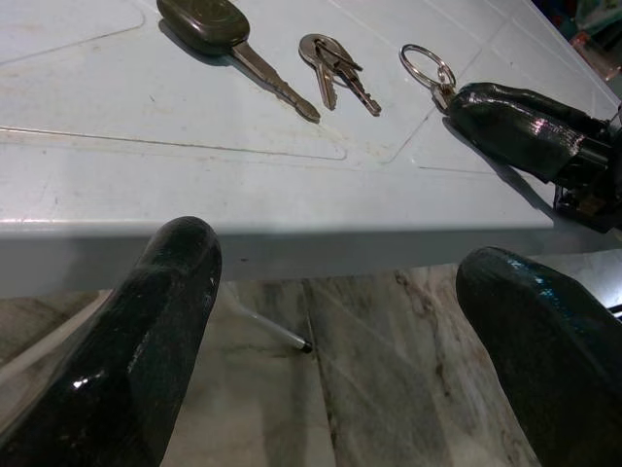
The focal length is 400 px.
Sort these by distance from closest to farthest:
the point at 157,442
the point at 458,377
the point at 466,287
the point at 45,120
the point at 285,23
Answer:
1. the point at 157,442
2. the point at 466,287
3. the point at 45,120
4. the point at 285,23
5. the point at 458,377

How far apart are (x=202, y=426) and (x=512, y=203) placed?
2.535 ft

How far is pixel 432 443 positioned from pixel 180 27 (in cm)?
104.3

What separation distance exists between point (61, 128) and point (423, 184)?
14.2 cm

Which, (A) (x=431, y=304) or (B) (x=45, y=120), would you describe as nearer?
(B) (x=45, y=120)

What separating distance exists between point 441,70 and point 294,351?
2.532ft

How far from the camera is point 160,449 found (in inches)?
2.81

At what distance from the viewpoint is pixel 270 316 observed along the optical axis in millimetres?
934

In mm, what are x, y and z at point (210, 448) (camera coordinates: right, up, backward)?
(-204, -419, -776)

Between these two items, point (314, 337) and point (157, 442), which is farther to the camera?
point (314, 337)

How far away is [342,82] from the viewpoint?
20.0 centimetres

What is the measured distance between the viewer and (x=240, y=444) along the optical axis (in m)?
0.797

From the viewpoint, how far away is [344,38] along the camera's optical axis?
8.87 inches

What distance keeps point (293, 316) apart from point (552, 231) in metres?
0.787

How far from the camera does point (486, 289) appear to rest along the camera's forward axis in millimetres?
88

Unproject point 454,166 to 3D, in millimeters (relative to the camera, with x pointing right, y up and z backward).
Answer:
(72, 35, -204)

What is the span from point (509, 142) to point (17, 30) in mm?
223

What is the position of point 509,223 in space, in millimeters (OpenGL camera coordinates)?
(99, 6, -200)

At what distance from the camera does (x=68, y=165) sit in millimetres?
113

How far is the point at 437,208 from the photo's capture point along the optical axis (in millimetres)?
179

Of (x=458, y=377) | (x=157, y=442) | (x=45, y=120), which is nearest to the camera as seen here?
(x=157, y=442)

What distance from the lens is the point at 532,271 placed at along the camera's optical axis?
0.077 m

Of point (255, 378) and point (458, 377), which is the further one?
point (458, 377)
